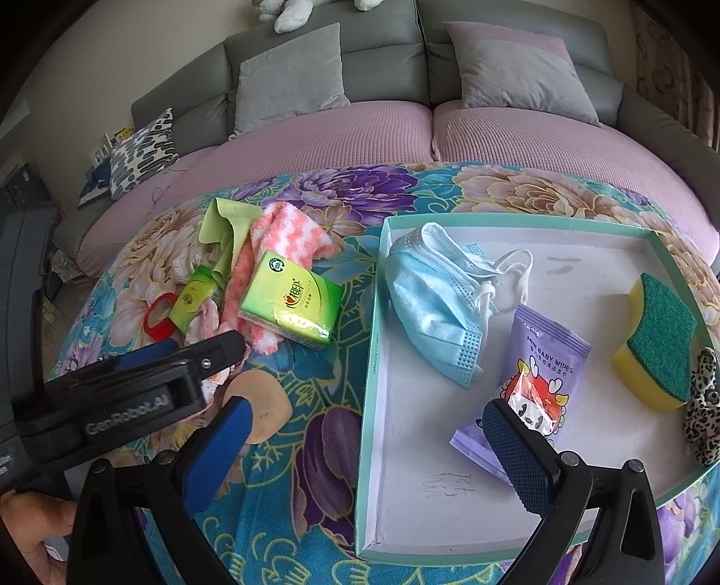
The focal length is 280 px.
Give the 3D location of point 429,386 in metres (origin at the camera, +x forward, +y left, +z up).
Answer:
(0.162, -0.039, -0.042)

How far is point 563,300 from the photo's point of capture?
0.559 ft

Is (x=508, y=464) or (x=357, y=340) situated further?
(x=357, y=340)

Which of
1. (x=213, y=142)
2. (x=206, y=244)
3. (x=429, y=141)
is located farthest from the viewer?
(x=213, y=142)

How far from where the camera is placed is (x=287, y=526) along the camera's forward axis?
0.127 metres

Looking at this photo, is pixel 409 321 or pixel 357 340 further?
pixel 357 340

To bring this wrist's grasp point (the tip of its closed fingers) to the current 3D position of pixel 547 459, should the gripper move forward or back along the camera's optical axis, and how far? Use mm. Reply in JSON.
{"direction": "back", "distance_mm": 67}

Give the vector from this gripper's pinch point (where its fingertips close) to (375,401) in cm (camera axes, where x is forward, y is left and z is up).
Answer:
(1.6, -0.5, -0.9)

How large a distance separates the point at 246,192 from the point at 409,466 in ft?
1.372

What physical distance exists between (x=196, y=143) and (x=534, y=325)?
4.346ft

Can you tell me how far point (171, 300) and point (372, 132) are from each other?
1.493 feet

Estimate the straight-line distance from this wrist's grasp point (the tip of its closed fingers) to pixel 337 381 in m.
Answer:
0.052

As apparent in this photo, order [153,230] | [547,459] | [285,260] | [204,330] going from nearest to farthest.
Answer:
1. [547,459]
2. [204,330]
3. [285,260]
4. [153,230]

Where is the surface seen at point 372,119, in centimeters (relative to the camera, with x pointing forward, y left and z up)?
(50.3, -1.7, 44.5)

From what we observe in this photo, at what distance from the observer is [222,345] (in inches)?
5.34

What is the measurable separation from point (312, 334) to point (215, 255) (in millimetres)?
149

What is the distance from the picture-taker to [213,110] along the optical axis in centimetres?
77.9

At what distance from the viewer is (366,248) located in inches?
9.57

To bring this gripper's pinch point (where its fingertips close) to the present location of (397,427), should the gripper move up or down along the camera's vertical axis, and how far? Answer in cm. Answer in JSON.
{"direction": "down", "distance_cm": 2.7}

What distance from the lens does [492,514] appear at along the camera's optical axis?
111mm

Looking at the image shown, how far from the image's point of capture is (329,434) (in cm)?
15.9

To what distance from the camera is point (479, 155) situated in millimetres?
362

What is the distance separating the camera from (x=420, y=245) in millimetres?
144

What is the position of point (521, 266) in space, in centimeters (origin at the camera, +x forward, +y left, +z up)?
(17.2, -11.2, 3.7)

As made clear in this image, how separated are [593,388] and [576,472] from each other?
4.64 inches

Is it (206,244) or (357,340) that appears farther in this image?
(206,244)

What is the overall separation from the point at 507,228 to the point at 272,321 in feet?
0.644
